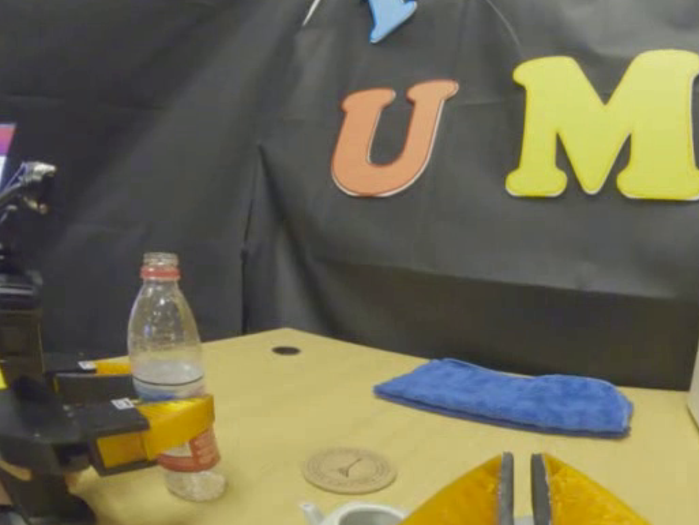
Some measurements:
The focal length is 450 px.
what depth is point 457,113 at
Give it in m. Number only. 0.92
what depth is point 318,143 at
Give it in m. Number only. 1.22
what depth is point 248,113 at
Give it in m. Number only. 1.28
what depth is point 270,6 at
Give it in m. Number only. 1.27
